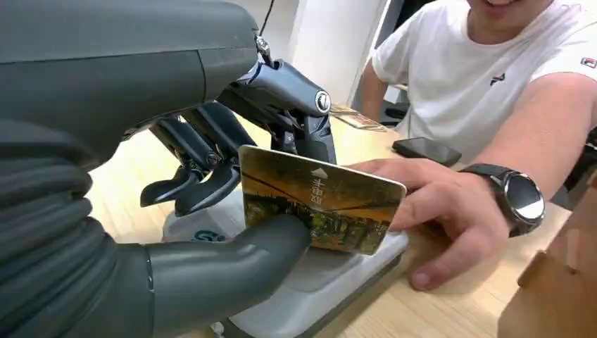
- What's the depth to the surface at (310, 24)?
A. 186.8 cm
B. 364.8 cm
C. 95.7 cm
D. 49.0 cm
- D. 49.0 cm
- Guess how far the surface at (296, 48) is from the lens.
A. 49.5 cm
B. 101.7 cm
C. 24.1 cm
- A. 49.5 cm
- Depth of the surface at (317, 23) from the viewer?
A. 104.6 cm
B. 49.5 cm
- B. 49.5 cm
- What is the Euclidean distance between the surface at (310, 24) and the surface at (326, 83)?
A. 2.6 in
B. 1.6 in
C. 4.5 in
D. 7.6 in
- C. 4.5 in
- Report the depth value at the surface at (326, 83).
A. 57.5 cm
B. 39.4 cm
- A. 57.5 cm
